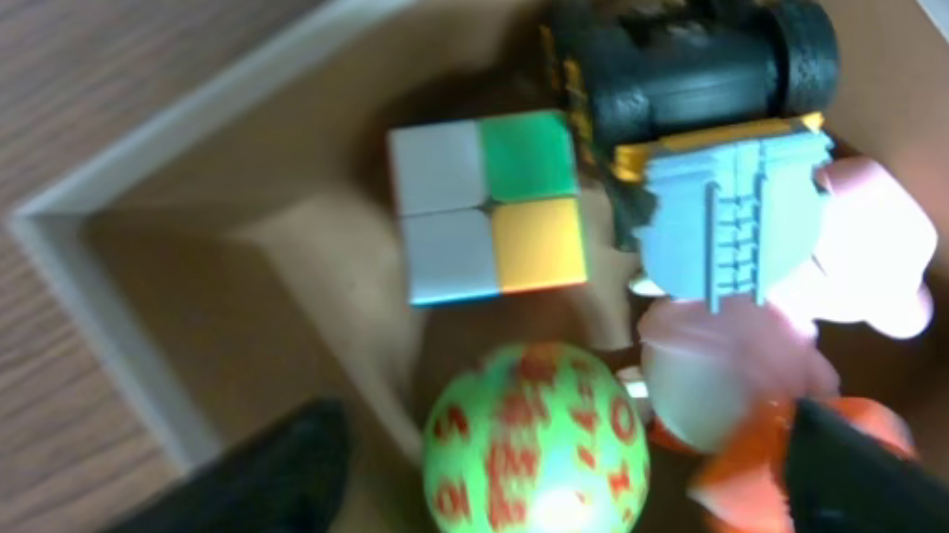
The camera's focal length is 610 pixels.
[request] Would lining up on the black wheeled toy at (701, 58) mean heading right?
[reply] Yes.
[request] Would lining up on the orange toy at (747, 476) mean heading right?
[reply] Yes.
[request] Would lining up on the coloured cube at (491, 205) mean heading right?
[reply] No.
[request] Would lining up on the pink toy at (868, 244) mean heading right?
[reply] Yes.
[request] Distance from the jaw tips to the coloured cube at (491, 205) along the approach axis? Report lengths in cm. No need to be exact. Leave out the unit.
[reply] 8
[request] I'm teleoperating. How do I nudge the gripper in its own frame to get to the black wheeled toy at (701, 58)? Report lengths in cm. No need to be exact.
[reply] 4 right, then 4 up, then 8 forward
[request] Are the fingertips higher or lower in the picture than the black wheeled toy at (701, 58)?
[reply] Lower.
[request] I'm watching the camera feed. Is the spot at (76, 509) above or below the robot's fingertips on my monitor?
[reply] Below.
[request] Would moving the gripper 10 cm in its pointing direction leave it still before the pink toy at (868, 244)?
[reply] No.
